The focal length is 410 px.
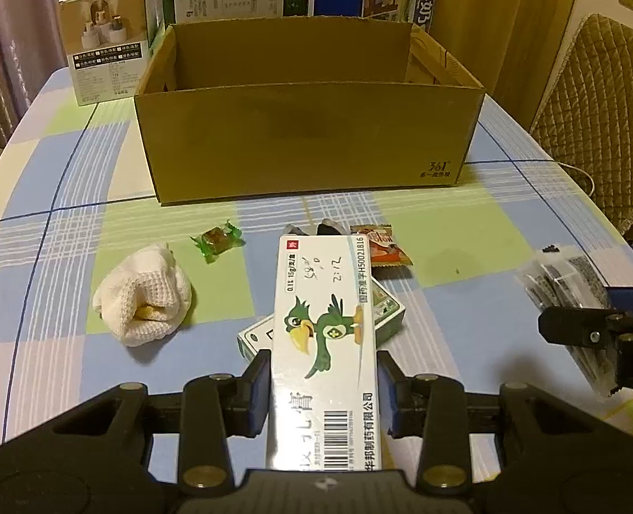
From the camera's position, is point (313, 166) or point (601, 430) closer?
point (601, 430)

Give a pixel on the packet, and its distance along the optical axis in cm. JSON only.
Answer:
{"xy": [565, 290], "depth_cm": 18.3}

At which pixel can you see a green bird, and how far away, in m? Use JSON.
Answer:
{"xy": [328, 318], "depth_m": 0.152}

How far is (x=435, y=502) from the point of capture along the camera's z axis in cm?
5.4

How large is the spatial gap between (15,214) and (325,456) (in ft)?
1.53

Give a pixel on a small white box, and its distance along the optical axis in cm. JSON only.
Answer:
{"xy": [109, 38], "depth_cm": 48.5}

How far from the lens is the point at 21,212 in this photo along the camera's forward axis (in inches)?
15.55

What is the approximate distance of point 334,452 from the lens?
124mm

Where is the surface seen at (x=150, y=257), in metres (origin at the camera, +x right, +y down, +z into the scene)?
(-0.132, 0.000, 0.307)

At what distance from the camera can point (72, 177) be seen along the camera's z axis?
43.7 cm

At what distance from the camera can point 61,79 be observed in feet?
2.04

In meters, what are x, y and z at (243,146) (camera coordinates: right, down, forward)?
(-0.070, -0.105, 0.377)

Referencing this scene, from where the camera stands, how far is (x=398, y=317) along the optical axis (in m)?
0.31

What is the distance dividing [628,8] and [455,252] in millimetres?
890

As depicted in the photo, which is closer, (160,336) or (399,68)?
(160,336)

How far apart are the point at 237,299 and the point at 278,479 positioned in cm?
28.7

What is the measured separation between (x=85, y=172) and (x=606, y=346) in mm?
533

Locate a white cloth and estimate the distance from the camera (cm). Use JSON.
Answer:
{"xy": [144, 296], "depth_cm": 28.6}

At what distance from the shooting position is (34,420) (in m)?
0.24

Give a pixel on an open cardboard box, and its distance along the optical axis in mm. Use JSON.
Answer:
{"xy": [306, 131], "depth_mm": 374}

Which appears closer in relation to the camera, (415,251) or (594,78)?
(415,251)

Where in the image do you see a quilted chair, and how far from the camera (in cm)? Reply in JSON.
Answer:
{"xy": [622, 115], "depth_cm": 71.0}

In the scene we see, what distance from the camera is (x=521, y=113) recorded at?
1062 millimetres
